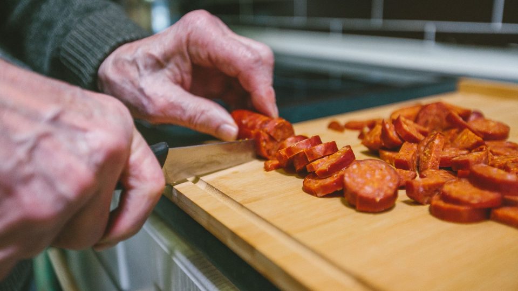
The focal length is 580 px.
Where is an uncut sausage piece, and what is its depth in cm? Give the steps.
Position in the image: (261, 124)
Endpoints: (232, 117), (293, 132)
Size in the image = √((293 − 232)² + (132 − 117)²) = 63 px
Actual size ≈ 4.4 cm
Depth = focal length × actual size / size in the image = 580 × 4.4 / 63 = 40.5 cm
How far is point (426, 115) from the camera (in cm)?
42.5
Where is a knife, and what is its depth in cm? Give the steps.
Position in the image: (201, 158)
Endpoints: (160, 164), (254, 150)
Size in the image = √((254 − 160)² + (164 − 150)²) = 95 px
Actual size ≈ 6.0 cm
Depth = focal length × actual size / size in the image = 580 × 6.0 / 95 = 36.6 cm
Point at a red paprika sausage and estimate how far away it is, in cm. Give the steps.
Position in the image: (370, 185)
Endpoints: (343, 175), (397, 194)
Size in the image = √((397 − 343)² + (194 − 175)²) = 57 px
Actual size ≈ 3.2 cm
Depth = focal length × actual size / size in the image = 580 × 3.2 / 57 = 32.6 cm
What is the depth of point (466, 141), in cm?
38.1
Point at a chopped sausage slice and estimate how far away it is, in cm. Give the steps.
Position in the image: (469, 195)
Endpoints: (442, 189), (501, 201)
Size in the image = √((501 − 442)² + (201 − 189)²) = 60 px
Actual size ≈ 3.2 cm
Depth = focal length × actual size / size in the image = 580 × 3.2 / 60 = 30.9 cm
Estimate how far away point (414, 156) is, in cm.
37.2
